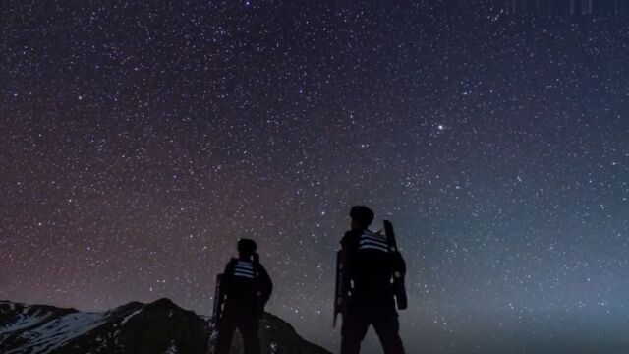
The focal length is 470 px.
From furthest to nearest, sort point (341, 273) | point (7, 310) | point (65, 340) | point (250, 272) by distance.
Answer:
point (7, 310), point (65, 340), point (250, 272), point (341, 273)

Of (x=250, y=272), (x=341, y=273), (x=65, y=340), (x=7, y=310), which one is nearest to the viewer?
(x=341, y=273)

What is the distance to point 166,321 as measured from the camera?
52938 mm

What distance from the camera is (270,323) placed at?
55.4m

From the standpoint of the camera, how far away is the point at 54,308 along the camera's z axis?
51938 mm

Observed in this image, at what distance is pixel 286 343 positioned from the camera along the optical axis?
159 ft

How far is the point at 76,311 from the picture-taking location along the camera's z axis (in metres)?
52.1

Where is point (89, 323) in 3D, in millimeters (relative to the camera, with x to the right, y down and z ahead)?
(-22429, 14576, 46844)

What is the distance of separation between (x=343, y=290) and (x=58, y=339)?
4654cm

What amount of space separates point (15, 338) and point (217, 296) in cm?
4620

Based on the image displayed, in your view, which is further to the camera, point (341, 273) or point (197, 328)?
point (197, 328)

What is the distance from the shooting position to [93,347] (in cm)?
4275

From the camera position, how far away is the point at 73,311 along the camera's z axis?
170 ft

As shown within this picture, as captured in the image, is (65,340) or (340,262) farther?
(65,340)

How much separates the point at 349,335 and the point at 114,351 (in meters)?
45.1

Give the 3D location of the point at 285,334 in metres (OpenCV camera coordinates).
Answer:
(-3.19, 17.35, 51.59)

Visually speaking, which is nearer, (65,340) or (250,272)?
(250,272)

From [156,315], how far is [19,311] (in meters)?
14.4

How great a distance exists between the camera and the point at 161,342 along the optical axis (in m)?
48.2

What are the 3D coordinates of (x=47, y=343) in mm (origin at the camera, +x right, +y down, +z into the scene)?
(-23663, 14773, 41594)

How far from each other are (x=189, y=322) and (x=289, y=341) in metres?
12.7

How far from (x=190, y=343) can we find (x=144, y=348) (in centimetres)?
455

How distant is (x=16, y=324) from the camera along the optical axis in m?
47.7
